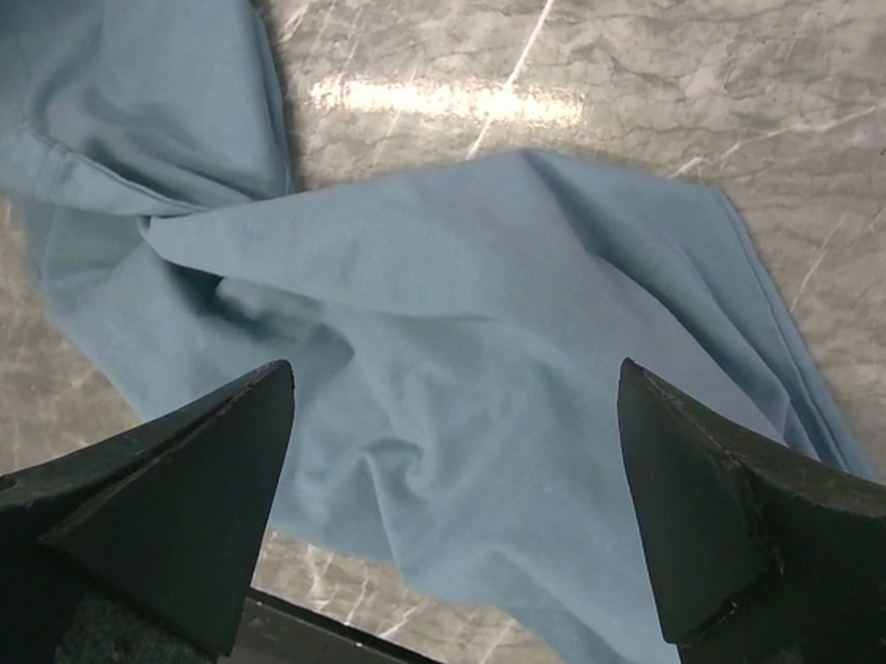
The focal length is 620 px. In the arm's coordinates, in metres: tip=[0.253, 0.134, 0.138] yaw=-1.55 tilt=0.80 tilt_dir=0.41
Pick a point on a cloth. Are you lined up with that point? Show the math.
Cloth: pixel (456, 312)
Going straight down, the gripper lands at: (546, 320)
Gap right in the image ≈ -0.034 m
Gap up in the image ≈ 0.002 m
Image right, in the arm's axes = (cos(yaw), sin(yaw)) = (cos(-1.55), sin(-1.55)) = (0.021, -1.000)
Image up, in the arm's axes = (-sin(yaw), cos(yaw)) = (1.000, 0.021)
Move = gap right × image right + gap up × image up = -0.034 × (0.021, -1.000) + 0.002 × (1.000, 0.021) = (0.001, 0.034) m
New position = tip + move = (0.253, 0.134) + (0.001, 0.034) = (0.254, 0.168) m
Distance to move = √(0.001² + 0.034²) = 0.034 m
Lined up (within 0.02 m)? 0.034 ≥ 0.02, so no
